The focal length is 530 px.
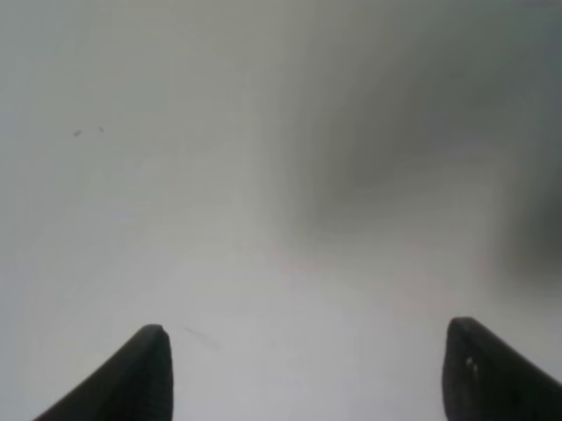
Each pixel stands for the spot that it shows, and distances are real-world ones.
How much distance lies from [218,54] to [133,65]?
0.088ft

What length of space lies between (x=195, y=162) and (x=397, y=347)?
78 mm

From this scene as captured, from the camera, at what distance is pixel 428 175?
0.135 meters

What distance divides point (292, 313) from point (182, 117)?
0.217 feet

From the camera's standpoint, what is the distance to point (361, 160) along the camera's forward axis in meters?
0.140

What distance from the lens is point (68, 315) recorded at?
7.46 inches

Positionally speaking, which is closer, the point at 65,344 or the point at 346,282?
the point at 346,282

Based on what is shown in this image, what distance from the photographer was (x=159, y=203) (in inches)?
6.49

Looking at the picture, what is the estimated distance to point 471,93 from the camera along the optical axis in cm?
12.7

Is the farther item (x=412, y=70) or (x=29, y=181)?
(x=29, y=181)

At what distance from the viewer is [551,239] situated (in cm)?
12.9

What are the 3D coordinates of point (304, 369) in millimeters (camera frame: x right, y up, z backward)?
(7, -49, -163)

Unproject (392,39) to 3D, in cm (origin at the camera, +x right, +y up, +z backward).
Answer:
(2.7, 4.1, -12.9)

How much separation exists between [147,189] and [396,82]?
0.265ft

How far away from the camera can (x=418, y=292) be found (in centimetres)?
14.4

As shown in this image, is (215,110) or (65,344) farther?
(65,344)

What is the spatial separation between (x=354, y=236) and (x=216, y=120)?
50mm

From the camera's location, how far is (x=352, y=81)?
135 millimetres

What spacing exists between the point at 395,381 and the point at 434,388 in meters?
0.011

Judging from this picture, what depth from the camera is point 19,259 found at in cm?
19.0

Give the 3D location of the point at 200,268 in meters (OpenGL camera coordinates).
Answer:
(-0.025, -0.019, -0.166)
